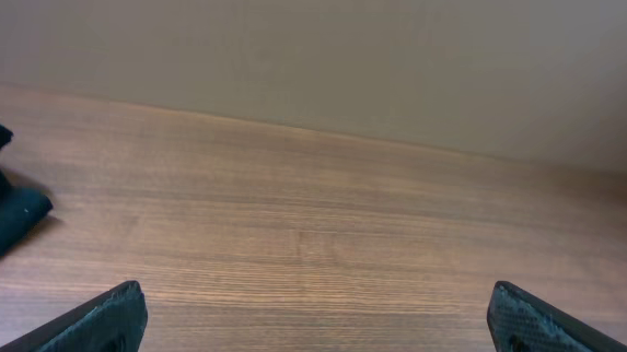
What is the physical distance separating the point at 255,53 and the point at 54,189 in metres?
0.323

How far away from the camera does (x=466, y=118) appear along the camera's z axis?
648mm

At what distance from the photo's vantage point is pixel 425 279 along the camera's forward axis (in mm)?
362

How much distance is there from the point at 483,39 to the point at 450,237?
344 mm

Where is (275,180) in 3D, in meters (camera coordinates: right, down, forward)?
(-0.049, 0.006, 0.461)

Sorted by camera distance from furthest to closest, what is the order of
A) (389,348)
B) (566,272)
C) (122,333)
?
(566,272), (389,348), (122,333)

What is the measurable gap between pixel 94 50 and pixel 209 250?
15.05 inches

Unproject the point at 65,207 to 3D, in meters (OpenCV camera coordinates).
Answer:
(-0.240, 0.030, 0.345)

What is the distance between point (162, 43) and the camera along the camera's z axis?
0.522m

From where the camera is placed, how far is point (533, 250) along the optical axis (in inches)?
17.56

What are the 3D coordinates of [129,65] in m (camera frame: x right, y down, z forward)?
(-0.276, -0.167, 0.535)

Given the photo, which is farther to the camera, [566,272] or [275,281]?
[566,272]

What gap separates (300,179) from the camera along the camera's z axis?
0.477 m

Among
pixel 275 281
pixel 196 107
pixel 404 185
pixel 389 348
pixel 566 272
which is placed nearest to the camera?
pixel 389 348

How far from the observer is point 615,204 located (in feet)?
2.063

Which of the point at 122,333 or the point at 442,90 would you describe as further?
the point at 442,90

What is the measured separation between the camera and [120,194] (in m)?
0.377

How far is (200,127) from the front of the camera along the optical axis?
0.545 metres

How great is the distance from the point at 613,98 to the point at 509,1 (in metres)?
0.321

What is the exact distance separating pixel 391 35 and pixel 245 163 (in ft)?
0.986

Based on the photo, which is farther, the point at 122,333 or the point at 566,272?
the point at 566,272

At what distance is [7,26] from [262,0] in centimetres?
35.0

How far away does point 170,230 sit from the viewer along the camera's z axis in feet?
1.141
